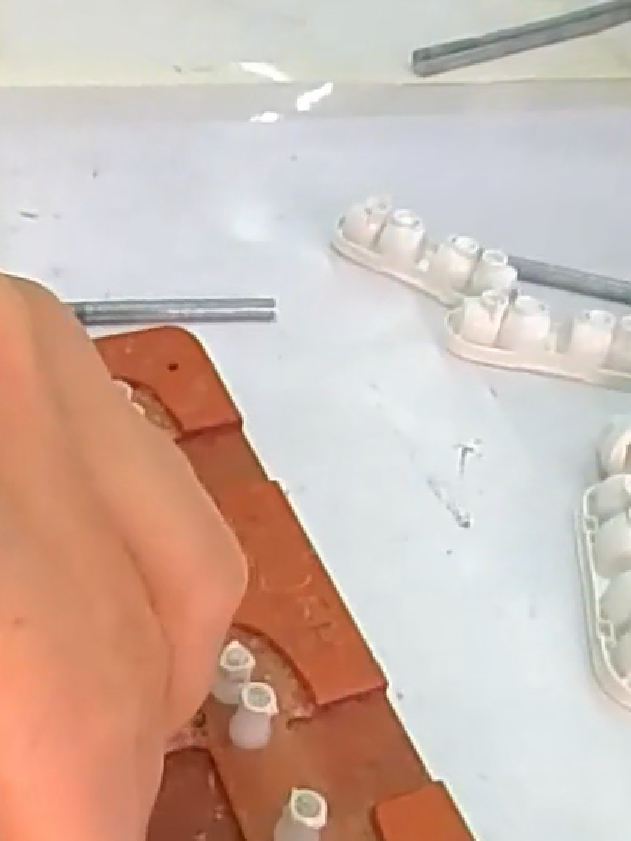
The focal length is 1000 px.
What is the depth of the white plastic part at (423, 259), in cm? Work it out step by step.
Edge pixels: (339, 218), (510, 292)
Physical size: about 5.9 cm
Apparent size = sqrt((510 - 339)^2 + (292 - 218)^2) = 186 px
Distance = focal length * physical size / apparent size = 1000 * 5.9 / 186 = 31.7 cm
